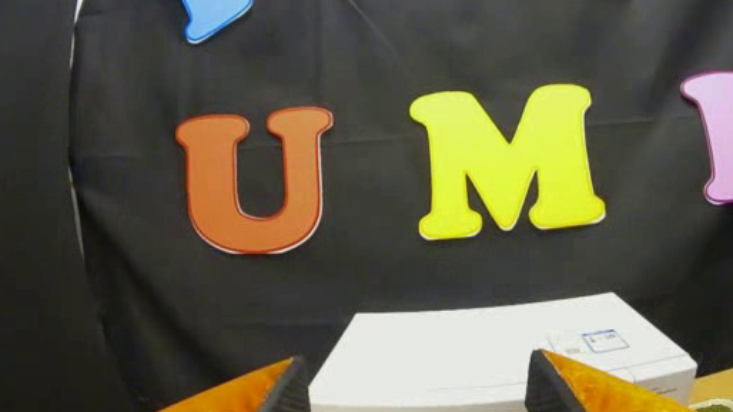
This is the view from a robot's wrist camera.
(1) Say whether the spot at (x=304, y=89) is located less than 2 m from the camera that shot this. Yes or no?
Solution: yes
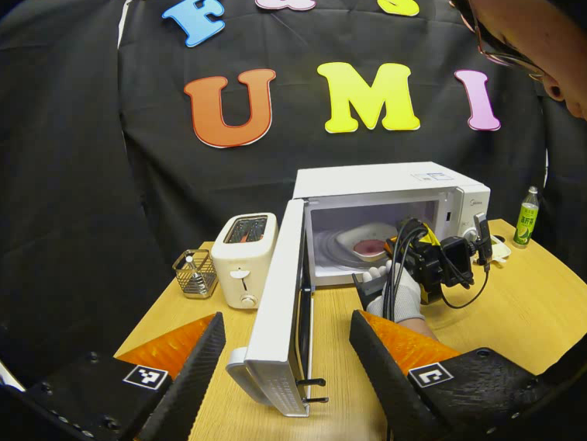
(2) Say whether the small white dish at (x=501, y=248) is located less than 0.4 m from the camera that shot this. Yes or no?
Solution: no
